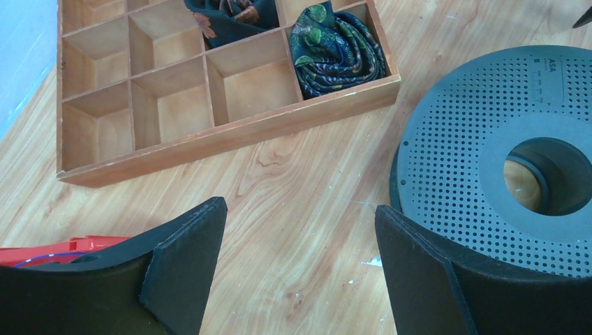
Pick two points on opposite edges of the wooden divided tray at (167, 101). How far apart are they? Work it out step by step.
Real size ≈ 35.7 cm
Opposite edges: (58, 93), (397, 93)
Size in pixels = 397 - 58 = 339 px
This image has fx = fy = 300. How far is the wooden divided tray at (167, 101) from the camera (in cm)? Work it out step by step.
Depth = focal length × real size / size in pixels = 300 × 35.7 / 339 = 31.6 cm
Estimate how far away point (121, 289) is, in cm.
6.5
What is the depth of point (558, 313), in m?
0.05
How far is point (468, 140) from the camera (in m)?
0.22
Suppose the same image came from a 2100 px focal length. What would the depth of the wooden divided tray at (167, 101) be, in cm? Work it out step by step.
Depth = focal length × real size / size in pixels = 2100 × 35.7 / 339 = 221.2 cm
